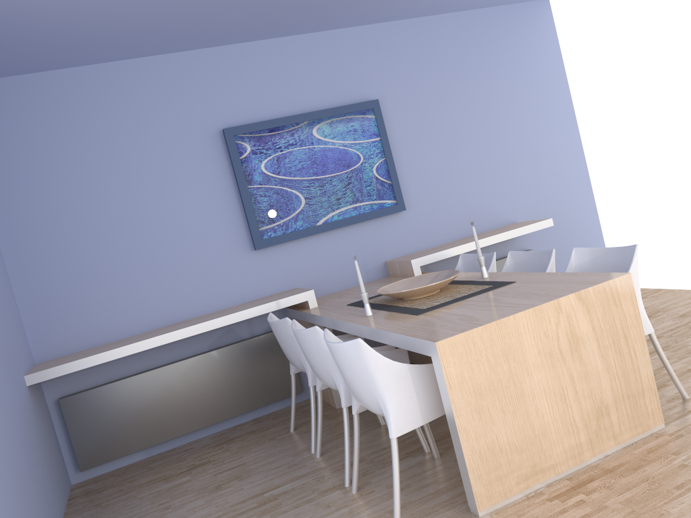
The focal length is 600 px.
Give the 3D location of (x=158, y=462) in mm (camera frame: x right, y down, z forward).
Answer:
(-1240, 1352, 3976)

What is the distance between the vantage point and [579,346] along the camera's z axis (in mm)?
2525

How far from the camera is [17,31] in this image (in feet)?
10.7

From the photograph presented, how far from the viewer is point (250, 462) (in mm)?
3555

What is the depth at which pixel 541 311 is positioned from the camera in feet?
8.08

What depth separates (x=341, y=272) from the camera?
4.65m

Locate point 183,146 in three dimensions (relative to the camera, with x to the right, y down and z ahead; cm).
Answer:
(-115, -81, 426)

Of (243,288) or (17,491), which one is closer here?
(17,491)

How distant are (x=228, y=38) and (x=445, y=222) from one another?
220 cm

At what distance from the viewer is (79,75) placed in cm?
404

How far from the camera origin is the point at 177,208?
424cm

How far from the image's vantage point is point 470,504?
239cm

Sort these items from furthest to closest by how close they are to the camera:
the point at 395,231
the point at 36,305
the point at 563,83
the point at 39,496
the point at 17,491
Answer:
the point at 563,83 > the point at 395,231 > the point at 36,305 > the point at 39,496 > the point at 17,491

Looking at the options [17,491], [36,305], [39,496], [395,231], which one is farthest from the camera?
[395,231]

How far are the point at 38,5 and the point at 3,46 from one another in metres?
0.54

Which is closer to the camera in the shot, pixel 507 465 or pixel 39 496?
pixel 507 465

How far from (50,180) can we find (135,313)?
3.42 feet

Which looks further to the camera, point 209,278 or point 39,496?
point 209,278

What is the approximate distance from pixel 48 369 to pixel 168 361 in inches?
33.2

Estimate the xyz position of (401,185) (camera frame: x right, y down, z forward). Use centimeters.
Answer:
(46, -60, 484)

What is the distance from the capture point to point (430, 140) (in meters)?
4.94

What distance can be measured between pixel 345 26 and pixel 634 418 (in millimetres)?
3479

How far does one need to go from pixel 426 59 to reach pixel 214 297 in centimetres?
259
